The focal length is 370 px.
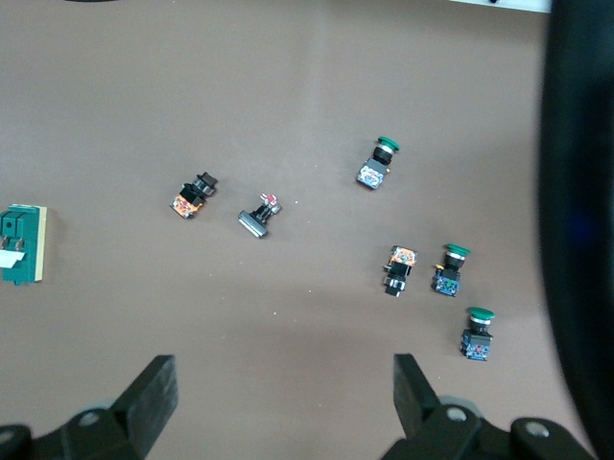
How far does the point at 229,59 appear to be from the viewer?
59.2cm

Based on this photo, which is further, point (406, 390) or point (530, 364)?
point (530, 364)

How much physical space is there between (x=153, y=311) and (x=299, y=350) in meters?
0.246

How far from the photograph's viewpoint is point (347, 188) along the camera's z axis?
1.964 ft

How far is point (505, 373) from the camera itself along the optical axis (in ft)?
1.993

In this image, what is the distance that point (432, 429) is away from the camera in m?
0.100

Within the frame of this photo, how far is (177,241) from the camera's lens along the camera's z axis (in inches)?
23.65

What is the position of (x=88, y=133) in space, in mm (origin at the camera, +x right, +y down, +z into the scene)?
(-356, -158, 595)

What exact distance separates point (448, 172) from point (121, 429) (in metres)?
0.585

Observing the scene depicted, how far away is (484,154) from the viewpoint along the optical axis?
59.8cm

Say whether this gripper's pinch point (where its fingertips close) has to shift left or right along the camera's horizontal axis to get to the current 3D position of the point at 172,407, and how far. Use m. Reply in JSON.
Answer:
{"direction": "left", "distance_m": 0.044}

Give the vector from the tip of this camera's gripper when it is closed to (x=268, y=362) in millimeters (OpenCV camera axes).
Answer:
(-57, 155, 443)

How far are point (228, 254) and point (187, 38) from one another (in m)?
0.353

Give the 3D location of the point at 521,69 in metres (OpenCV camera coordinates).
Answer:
(0.342, -0.262, 0.593)

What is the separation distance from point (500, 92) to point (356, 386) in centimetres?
53.3

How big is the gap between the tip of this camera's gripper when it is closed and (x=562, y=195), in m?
0.221

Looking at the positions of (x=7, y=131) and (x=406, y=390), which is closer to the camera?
(x=406, y=390)

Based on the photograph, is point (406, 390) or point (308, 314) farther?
point (308, 314)

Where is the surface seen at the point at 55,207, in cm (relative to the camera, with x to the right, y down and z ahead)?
(-41.3, -3.9, 59.8)

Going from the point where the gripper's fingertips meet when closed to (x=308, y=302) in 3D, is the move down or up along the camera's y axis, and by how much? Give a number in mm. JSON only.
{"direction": "down", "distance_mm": 55}

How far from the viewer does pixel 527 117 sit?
0.596 m

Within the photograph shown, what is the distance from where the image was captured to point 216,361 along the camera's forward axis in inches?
23.90

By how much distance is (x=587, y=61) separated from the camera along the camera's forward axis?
0.765 ft

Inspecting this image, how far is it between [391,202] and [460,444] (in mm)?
526

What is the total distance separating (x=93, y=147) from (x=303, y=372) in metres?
0.501
